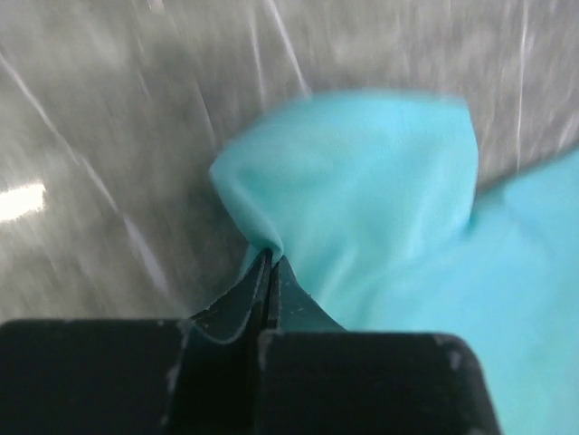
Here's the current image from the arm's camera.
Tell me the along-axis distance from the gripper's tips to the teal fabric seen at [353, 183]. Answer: 4.1 cm
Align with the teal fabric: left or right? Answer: right
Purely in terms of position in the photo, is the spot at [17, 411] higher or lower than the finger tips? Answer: lower
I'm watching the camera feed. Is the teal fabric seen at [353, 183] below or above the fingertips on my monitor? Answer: above
